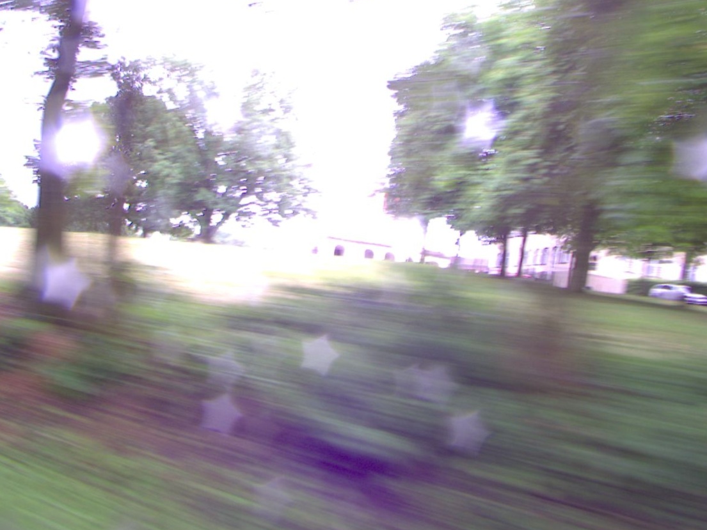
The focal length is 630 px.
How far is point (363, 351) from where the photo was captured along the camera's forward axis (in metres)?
4.64

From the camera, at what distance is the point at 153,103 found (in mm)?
6955

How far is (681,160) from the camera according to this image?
6165 millimetres

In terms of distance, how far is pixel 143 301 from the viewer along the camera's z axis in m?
7.86

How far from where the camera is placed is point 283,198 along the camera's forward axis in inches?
2803

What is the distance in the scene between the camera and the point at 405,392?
15.8 ft

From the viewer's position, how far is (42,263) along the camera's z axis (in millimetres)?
6737

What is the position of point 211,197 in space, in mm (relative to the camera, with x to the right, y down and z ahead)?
(-15360, -6984, 68116)

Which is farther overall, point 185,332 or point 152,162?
point 152,162

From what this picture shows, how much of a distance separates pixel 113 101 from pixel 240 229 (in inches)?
2606

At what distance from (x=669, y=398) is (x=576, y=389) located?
672 mm

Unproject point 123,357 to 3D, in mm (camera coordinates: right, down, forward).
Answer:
(-2104, 808, 5695)

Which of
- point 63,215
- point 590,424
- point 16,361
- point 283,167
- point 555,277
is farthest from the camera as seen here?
point 283,167

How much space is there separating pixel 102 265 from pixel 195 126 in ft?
220

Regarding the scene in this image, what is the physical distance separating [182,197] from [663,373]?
68.5m

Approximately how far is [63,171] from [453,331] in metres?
4.67

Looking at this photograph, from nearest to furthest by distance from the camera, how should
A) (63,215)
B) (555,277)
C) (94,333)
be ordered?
(555,277)
(94,333)
(63,215)

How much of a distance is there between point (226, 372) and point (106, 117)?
104 inches

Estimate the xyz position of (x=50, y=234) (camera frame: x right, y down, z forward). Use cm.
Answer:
(-295, -28, 610)

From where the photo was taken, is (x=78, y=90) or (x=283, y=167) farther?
(x=283, y=167)

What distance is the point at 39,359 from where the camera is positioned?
6105 mm

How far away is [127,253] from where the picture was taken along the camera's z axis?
6.07 metres

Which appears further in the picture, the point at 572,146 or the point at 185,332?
the point at 185,332
